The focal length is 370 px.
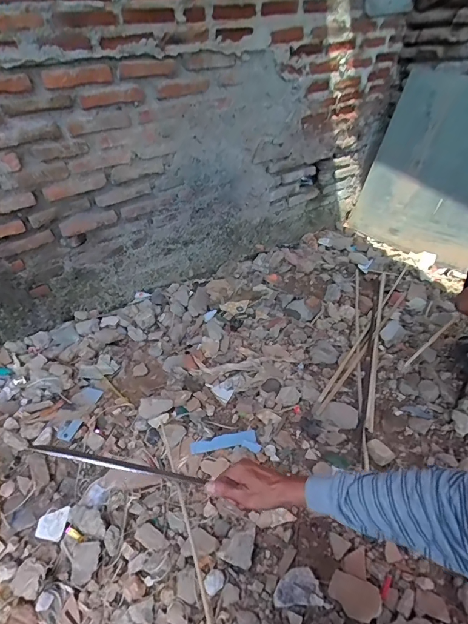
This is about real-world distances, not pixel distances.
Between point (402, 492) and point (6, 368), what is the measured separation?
4.642ft

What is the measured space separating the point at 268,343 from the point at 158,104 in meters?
1.042

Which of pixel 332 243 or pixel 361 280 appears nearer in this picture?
pixel 361 280

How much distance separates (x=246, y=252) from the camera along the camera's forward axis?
6.620 feet

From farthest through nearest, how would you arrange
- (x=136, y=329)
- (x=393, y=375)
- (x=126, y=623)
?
1. (x=136, y=329)
2. (x=393, y=375)
3. (x=126, y=623)

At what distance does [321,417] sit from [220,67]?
57.24 inches

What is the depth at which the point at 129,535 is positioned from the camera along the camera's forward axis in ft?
3.047

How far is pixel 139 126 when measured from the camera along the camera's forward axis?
1434 mm

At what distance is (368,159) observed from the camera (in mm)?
2361

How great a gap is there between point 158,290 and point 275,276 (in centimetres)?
60.5

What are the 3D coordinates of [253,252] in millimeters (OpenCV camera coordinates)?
(110, -332, 2057)

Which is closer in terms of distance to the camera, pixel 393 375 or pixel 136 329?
pixel 393 375

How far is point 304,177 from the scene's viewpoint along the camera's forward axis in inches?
83.53

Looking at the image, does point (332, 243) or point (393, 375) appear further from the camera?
point (332, 243)

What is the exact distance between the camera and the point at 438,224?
204.3 cm

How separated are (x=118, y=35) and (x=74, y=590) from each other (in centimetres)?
163.7

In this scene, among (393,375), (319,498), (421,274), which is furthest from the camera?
(421,274)

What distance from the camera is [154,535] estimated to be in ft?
3.035

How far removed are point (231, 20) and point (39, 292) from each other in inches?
53.73

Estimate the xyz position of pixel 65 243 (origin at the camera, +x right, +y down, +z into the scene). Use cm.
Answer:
(-68.0, -27.7, 148.8)

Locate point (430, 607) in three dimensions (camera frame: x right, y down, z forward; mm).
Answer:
(423, 637, 795)

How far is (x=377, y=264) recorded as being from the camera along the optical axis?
1998 millimetres

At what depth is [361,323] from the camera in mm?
1593
